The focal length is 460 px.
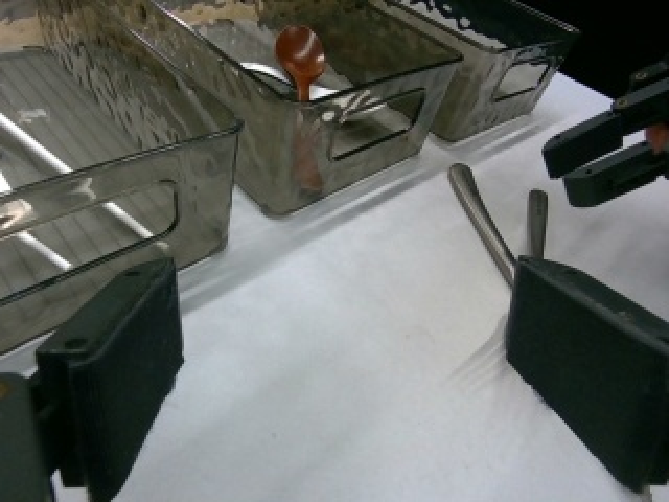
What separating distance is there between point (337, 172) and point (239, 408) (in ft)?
0.500

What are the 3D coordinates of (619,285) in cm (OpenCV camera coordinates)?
(18.1, 2.2, 29.8)

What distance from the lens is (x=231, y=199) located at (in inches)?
8.59

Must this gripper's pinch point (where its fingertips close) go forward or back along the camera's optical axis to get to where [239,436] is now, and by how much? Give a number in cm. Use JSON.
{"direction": "forward", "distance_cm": 6.4}

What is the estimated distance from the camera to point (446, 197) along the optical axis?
32.3 centimetres

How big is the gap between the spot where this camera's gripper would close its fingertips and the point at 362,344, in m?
0.115

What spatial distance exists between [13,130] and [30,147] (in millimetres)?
16

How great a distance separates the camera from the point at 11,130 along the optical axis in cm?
24.9

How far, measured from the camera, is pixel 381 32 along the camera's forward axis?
1.127 feet

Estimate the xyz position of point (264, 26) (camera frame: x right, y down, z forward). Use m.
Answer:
(-0.070, -0.223, 0.446)

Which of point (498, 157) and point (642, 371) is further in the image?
point (498, 157)

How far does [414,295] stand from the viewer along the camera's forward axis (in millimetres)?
252

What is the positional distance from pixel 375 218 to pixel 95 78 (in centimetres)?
20.6

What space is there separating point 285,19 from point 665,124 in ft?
1.046

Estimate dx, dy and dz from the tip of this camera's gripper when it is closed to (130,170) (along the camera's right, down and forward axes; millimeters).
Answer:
(-78, -37, 49)

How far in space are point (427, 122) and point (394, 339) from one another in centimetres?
16.9

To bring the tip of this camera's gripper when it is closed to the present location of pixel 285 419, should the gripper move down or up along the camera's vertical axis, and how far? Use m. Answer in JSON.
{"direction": "down", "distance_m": 0.062}

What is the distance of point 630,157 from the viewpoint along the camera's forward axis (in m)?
0.232

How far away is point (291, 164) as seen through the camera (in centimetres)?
24.1

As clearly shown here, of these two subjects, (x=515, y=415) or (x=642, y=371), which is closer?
(x=642, y=371)

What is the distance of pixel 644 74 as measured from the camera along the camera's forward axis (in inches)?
10.41

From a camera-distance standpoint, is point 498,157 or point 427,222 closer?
point 427,222

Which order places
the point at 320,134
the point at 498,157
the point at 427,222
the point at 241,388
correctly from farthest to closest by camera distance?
the point at 498,157, the point at 427,222, the point at 320,134, the point at 241,388

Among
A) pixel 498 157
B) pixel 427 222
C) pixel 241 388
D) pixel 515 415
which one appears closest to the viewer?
pixel 241 388

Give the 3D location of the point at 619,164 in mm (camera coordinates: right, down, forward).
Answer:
(142, -43, 234)

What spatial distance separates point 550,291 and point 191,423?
145mm

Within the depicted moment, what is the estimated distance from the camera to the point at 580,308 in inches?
3.20
